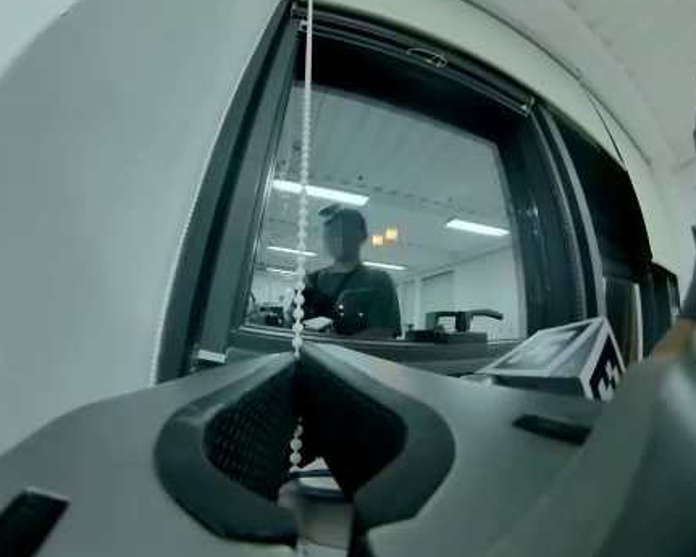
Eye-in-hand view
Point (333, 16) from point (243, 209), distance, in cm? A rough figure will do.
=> 58 centimetres
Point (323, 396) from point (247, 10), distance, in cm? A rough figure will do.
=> 50 centimetres
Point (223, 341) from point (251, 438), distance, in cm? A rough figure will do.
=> 21 centimetres
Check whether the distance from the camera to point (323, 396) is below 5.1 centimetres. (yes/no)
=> No
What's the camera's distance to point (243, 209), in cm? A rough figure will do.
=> The camera is 29 centimetres from point (243, 209).
